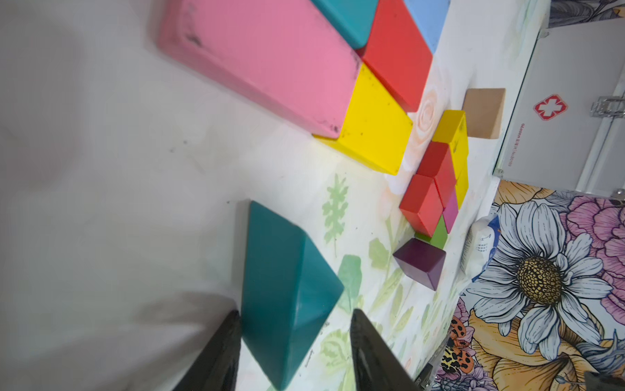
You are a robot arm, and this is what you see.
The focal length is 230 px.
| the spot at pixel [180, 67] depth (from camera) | 5.7 cm |
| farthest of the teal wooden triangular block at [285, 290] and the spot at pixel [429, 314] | the spot at pixel [429, 314] |
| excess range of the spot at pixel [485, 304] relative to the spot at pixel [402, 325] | 39.0 cm |
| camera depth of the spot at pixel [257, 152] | 8.0 cm |
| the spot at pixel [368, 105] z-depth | 9.6 cm |
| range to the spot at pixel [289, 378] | 8.0 cm |
